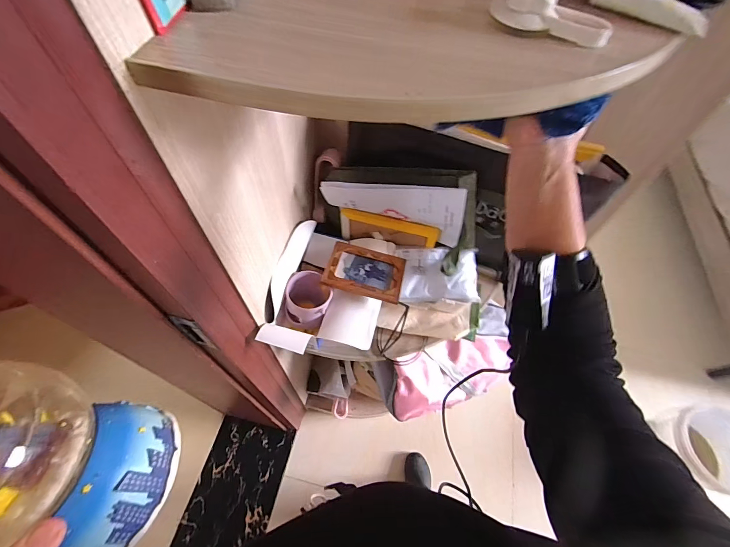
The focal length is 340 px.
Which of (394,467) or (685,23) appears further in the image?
(394,467)

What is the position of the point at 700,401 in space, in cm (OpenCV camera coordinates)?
(103.1, 39.4, 105.9)

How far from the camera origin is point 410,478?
1.204m

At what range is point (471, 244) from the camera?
72.2 cm

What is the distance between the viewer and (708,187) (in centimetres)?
126.8

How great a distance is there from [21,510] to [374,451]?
1.226m

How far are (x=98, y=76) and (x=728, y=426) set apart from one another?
1539 millimetres

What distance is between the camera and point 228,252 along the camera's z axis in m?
0.466

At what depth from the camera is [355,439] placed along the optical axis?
4.257 feet

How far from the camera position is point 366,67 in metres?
0.265

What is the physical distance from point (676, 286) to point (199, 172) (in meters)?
1.583

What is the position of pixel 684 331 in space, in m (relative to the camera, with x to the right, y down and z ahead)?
(1.130, 0.206, 1.219)

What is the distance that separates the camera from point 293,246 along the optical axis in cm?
70.6

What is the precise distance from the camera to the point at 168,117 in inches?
12.33

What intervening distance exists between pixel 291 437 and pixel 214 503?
31.8cm

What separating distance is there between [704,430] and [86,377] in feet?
6.624

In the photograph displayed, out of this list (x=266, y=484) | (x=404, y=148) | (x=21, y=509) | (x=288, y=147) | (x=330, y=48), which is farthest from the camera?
(x=266, y=484)

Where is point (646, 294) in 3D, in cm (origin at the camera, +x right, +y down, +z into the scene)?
(112.3, 8.2, 137.4)

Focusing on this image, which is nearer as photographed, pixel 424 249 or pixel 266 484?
pixel 424 249

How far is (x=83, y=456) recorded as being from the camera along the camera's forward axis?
20.3 cm

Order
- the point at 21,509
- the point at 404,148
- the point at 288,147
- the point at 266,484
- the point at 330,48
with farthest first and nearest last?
the point at 266,484
the point at 404,148
the point at 288,147
the point at 330,48
the point at 21,509

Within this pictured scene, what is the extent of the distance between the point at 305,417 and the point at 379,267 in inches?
33.57
